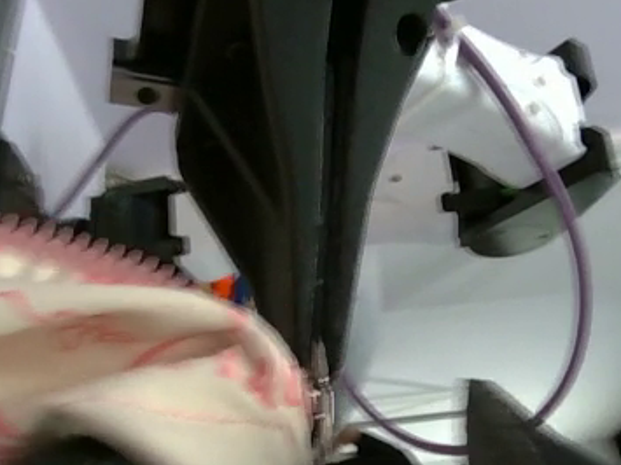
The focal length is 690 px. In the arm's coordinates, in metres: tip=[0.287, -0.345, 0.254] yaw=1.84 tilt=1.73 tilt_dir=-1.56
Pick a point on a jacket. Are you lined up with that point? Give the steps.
Jacket: pixel (20, 343)
Where the gripper would land if lowered straight down: (311, 394)
Gap right in the picture ≈ 0.000 m
Gap up in the picture ≈ -0.045 m (measured in the arm's xy plane; from this camera angle, the point appears above the landing spot)
Picture right, in the arm's axes = (cos(yaw), sin(yaw)) = (cos(1.84), sin(1.84)) = (-0.266, 0.964)
Picture up, in the arm's axes = (-sin(yaw), cos(yaw)) = (-0.964, -0.266)
Move = gap right * picture right + gap up * picture up = 0.000 * (-0.266, 0.964) + (-0.045) * (-0.964, -0.266) = (0.043, 0.012) m
New position = tip + move = (0.287, -0.345) + (0.043, 0.012) = (0.330, -0.333) m
Length of the move = sqrt(0.043^2 + 0.012^2) = 0.045 m
Lined up (within 0.02 m)? 0.045 >= 0.02, so no
